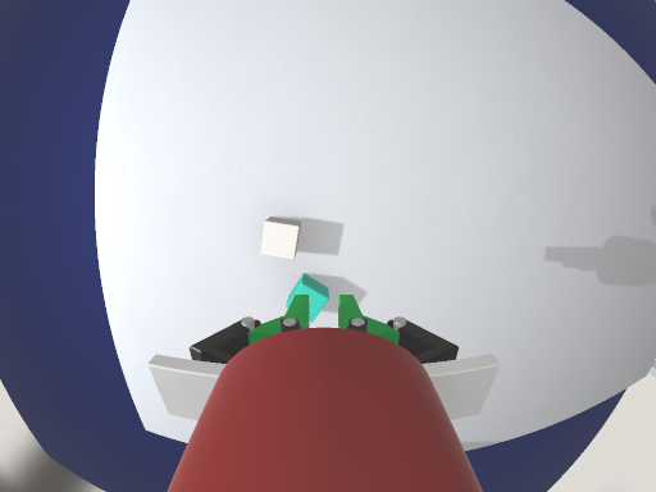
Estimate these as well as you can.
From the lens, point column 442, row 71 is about 0.260 metres away.
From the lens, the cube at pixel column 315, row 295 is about 0.280 metres away.
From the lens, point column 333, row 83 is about 0.263 metres away.
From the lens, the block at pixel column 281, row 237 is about 0.265 metres away.
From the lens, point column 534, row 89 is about 0.261 metres away.
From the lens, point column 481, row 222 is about 0.302 metres away.
